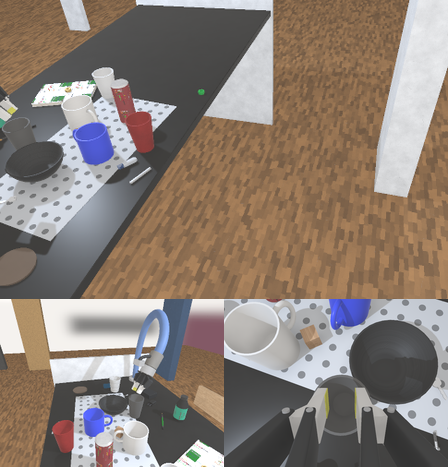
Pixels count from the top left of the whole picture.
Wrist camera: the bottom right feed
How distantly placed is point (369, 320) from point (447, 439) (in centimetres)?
28.7

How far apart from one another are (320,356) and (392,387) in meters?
0.163

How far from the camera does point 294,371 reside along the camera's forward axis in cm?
27.6

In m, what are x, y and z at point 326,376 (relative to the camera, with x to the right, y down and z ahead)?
(-0.019, -0.014, 0.267)

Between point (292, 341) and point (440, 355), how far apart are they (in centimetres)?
30.3

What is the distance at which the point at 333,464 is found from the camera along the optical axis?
0.779 ft

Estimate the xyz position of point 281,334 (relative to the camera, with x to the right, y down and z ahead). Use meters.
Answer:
(-0.086, -0.076, 0.208)

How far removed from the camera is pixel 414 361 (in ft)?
0.770

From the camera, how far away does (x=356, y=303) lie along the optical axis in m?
0.216

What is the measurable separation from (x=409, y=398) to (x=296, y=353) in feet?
0.756

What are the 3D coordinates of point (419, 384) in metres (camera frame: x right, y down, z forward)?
(0.149, 0.002, 0.214)

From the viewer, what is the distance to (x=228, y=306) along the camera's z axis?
31.9 centimetres

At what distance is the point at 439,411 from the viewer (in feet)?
0.757

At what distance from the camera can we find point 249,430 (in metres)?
0.265

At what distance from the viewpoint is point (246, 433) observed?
265mm

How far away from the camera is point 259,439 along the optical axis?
64 millimetres
